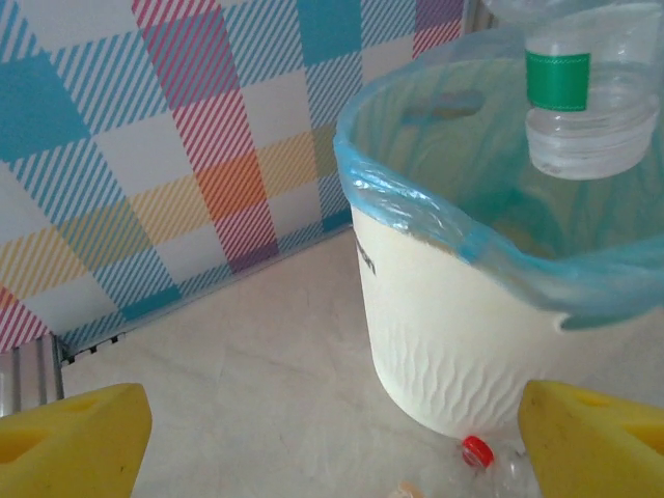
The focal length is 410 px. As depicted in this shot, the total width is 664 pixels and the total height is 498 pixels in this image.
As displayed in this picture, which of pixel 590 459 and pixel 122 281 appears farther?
pixel 122 281

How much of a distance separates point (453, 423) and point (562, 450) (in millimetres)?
357

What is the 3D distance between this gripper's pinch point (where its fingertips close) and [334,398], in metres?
0.405

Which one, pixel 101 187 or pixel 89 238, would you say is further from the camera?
pixel 89 238

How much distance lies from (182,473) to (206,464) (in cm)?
2.7

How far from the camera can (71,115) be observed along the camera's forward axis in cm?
41.6

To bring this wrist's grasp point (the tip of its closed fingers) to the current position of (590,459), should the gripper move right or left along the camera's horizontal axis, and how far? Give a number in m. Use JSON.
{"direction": "right", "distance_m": 0.044}

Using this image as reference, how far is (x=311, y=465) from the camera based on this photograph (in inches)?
16.78

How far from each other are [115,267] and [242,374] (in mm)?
232

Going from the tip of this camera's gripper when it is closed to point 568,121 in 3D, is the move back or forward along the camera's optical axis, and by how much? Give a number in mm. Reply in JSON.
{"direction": "forward", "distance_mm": 49}

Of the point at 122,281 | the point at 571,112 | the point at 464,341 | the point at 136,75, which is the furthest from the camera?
the point at 122,281

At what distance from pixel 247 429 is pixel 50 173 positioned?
1.169 feet

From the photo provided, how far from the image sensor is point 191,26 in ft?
1.382

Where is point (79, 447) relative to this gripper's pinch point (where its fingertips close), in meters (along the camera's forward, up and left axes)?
(-0.024, 0.002, 0.044)

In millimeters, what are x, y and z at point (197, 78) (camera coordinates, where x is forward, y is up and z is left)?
(457, 194, 146)

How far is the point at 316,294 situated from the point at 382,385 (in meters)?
0.161

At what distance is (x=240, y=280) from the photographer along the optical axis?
61.3 cm

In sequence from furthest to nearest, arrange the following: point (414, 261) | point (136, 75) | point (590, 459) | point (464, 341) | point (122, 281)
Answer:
point (122, 281) > point (136, 75) > point (464, 341) > point (414, 261) > point (590, 459)

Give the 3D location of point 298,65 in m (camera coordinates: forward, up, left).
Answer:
(0.510, 0.232, 0.036)

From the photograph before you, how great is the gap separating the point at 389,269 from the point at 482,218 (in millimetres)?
249

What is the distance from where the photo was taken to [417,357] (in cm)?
33.9

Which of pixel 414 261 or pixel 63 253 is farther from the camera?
pixel 63 253

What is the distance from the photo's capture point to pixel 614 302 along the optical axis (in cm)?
20.2

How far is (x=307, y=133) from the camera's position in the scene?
580 mm

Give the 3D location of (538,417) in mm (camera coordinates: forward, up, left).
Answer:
(86, -36, -45)

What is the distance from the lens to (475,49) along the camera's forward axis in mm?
372

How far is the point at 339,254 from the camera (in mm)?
629
